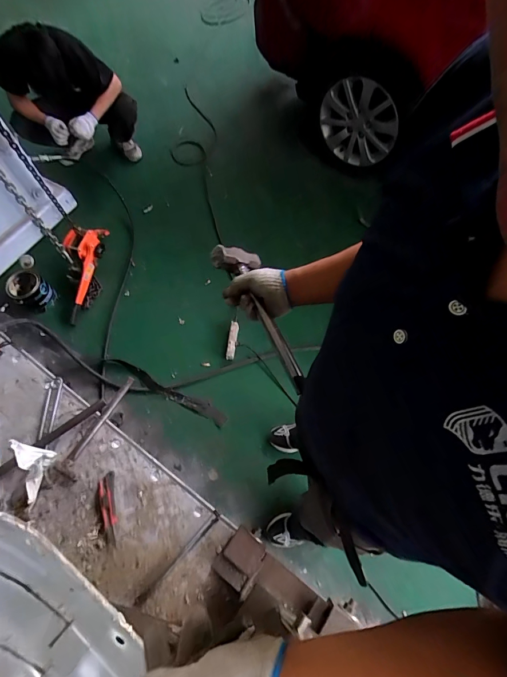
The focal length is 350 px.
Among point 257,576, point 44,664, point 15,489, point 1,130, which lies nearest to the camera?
point 44,664

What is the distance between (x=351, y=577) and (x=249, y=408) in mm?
719

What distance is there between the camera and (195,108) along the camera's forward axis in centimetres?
234.3

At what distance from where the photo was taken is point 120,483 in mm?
913

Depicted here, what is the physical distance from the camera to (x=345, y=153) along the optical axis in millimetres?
1923

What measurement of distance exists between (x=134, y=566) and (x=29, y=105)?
2.064 m

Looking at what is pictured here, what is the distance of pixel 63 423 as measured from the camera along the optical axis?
98.6cm

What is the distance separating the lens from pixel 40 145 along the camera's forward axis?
193.8 centimetres

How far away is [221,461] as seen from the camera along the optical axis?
1401 mm

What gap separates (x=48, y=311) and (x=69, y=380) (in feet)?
1.424

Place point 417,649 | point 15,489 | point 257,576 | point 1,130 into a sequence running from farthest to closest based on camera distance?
1. point 1,130
2. point 15,489
3. point 257,576
4. point 417,649

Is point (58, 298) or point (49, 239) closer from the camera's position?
point (49, 239)

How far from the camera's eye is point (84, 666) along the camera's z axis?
0.418 m

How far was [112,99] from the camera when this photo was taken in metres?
1.749

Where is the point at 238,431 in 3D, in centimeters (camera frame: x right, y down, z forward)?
(-6.0, 38.3, 143.6)

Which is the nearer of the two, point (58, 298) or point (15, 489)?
point (15, 489)

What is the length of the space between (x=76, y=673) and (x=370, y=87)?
82.67 inches

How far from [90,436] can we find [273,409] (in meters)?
0.721

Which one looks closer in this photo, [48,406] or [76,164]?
[48,406]

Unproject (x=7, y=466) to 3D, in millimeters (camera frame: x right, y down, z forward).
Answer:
(-651, 338, 917)

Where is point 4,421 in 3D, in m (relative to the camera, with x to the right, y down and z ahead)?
(-0.702, 0.233, 0.977)

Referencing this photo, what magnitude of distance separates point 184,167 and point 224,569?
203.2 cm

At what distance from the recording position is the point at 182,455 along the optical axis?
1430 millimetres
